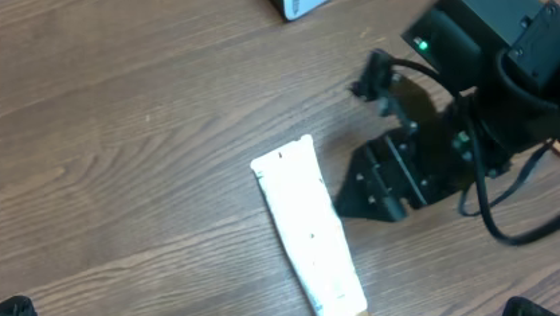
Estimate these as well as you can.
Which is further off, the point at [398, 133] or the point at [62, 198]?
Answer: The point at [62, 198].
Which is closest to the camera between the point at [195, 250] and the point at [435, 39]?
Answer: The point at [435, 39].
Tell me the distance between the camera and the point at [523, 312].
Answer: 8.3 cm.
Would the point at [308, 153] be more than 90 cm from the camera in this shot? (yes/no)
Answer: No.
